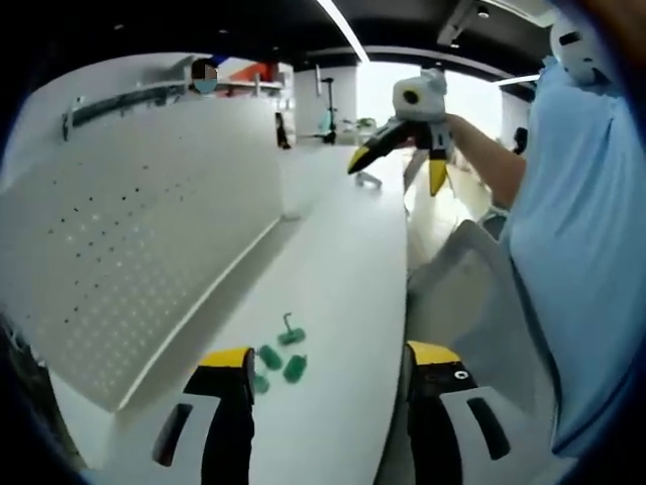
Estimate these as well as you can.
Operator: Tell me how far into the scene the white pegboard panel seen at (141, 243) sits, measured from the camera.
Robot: 9.2 in
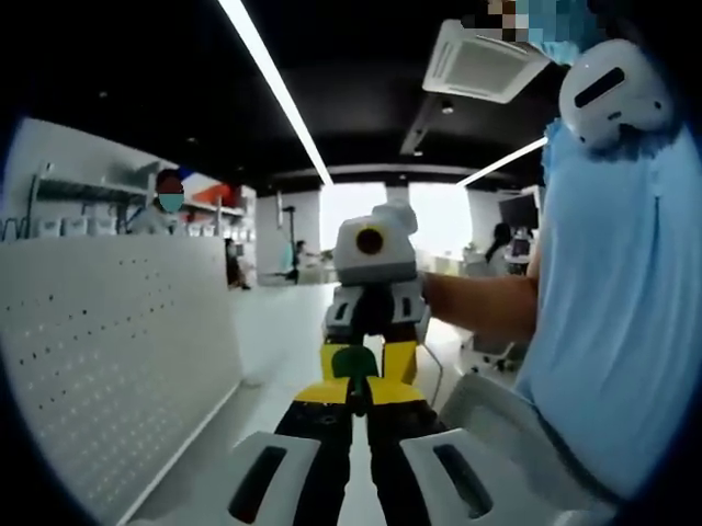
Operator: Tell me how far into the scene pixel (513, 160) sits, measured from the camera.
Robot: 147.0 in
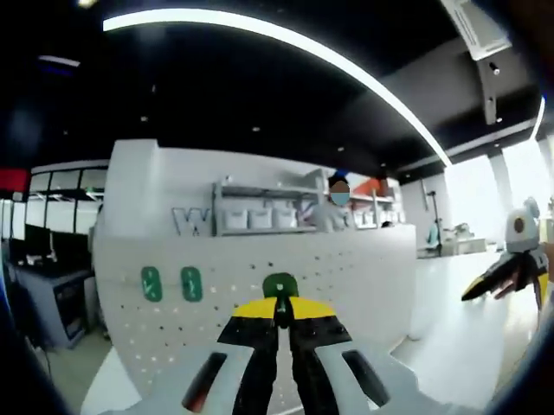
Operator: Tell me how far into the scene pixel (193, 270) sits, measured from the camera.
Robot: 7.6 in
